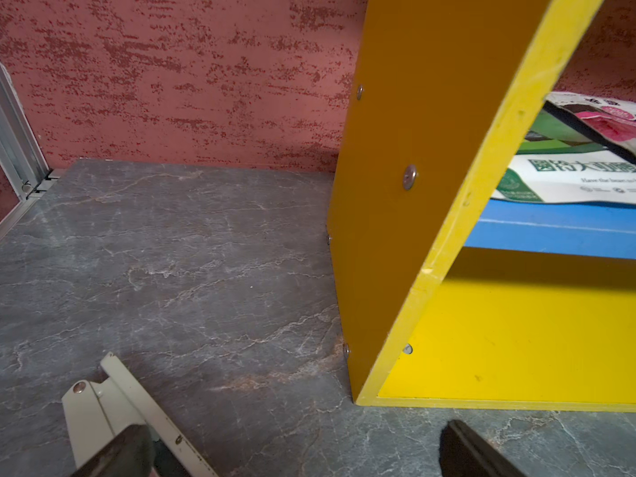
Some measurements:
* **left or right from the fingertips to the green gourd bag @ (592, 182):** right
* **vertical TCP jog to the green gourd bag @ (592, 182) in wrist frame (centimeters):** 5.9 up
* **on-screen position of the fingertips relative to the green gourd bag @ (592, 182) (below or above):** below
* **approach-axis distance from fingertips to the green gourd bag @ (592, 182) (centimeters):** 7.0
